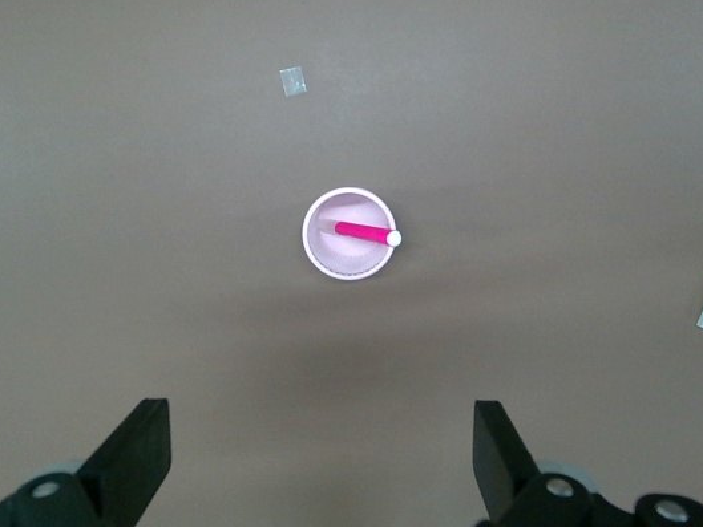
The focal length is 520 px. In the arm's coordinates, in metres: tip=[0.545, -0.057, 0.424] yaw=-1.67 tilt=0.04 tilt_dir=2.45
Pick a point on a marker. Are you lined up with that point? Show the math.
Marker: pixel (363, 231)
Going straight down, the gripper lands at: (354, 230)
Offset right in the picture ≈ 0.009 m
Offset up in the picture ≈ 0.001 m
Picture right, in the arm's axes = (cos(yaw), sin(yaw)) = (cos(-1.67), sin(-1.67)) = (-0.099, -0.995)
Picture up, in the arm's axes = (-sin(yaw), cos(yaw)) = (0.995, -0.099)
Move = offset right · picture right + offset up · picture up = 0.009 · (-0.099, -0.995) + 0.001 · (0.995, -0.099) = (0.000, -0.009) m
Target = tip + move = (0.545, -0.057) + (0.000, -0.009) = (0.545, -0.066) m
Distance to move = √(0.000² + (-0.009)²) = 0.009 m
Lined up (within 0.02 m)? 0.009 < 0.02, so yes
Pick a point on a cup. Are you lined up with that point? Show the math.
Cup: pixel (343, 262)
Going straight down, the gripper lands at: (354, 230)
Offset right in the picture ≈ -0.014 m
Offset up in the picture ≈ -0.036 m
Picture right, in the arm's axes = (cos(yaw), sin(yaw)) = (cos(-1.67), sin(-1.67)) = (-0.099, -0.995)
Picture up, in the arm's axes = (-sin(yaw), cos(yaw)) = (0.995, -0.099)
Move = offset right · picture right + offset up · picture up = -0.014 · (-0.099, -0.995) + (-0.036) · (0.995, -0.099) = (-0.034, 0.017) m
Target = tip + move = (0.545, -0.057) + (-0.034, 0.017) = (0.511, -0.040) m
Distance to move = √((-0.034)² + 0.017²) = 0.038 m
Lined up (within 0.02 m)? 0.038 ≥ 0.02, so no
